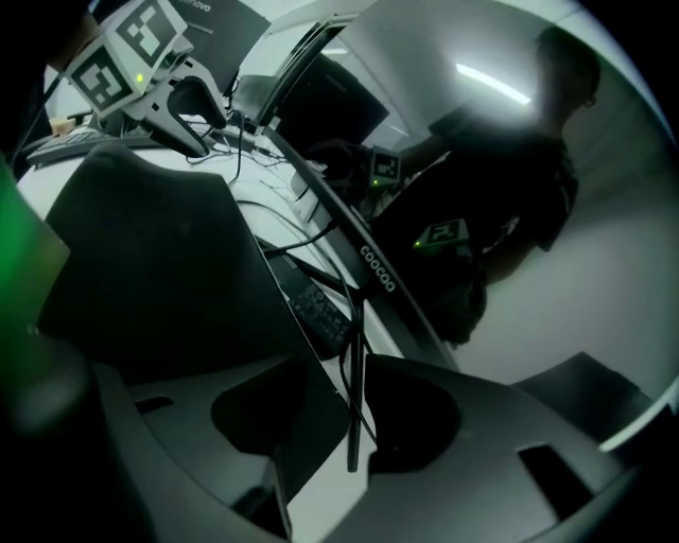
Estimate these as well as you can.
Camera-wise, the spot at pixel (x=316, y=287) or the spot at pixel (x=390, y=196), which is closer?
the spot at pixel (x=390, y=196)
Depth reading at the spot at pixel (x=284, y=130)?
about 17.7 cm
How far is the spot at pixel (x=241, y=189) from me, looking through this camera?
about 24.2 cm
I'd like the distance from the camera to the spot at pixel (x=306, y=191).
about 29.5 cm
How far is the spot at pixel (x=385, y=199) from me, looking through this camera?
about 12.0 cm
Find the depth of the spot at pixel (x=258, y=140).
about 39.5 cm
